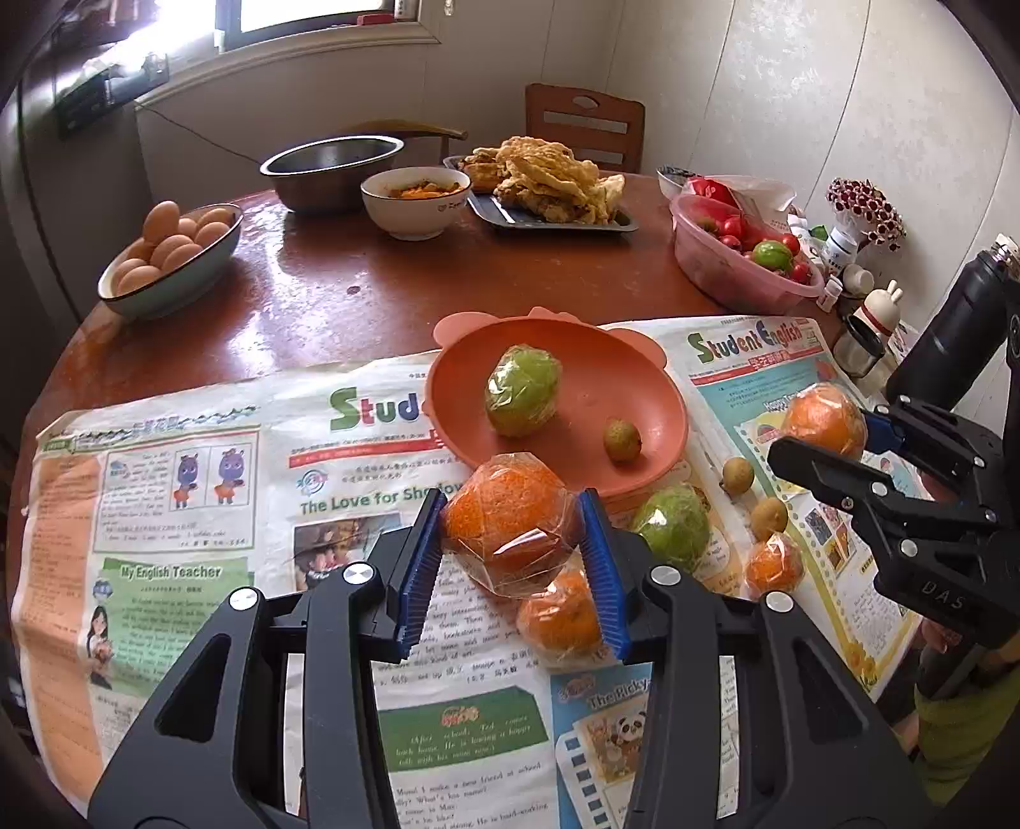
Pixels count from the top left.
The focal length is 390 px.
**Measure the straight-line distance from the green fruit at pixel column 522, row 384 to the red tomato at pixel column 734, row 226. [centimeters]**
Best guess: 39.7 cm.

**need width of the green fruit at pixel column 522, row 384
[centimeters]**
I'd estimate 3.7 cm.

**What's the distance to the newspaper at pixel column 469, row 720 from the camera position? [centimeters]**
The depth is 13.1 cm.

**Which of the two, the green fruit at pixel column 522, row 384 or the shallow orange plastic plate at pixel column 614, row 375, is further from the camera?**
The shallow orange plastic plate is farther.

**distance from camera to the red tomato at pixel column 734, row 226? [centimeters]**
The depth is 39.7 cm.

